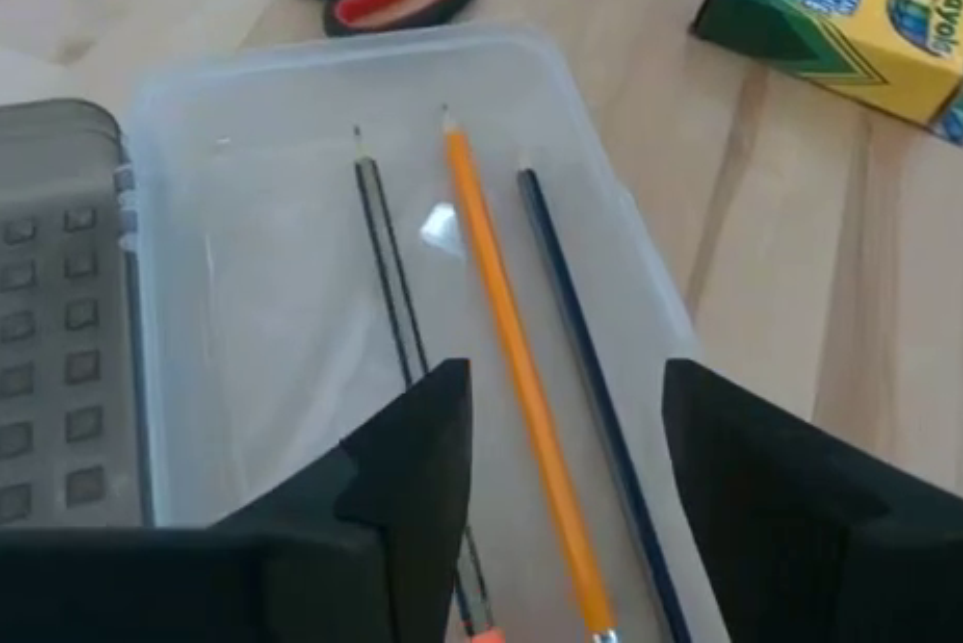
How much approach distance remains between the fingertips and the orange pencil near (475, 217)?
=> The orange pencil near (475, 217): 113 millimetres.
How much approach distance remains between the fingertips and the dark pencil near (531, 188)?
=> The dark pencil near (531, 188): 130 millimetres.
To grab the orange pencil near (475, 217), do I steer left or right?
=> Left, that's it.
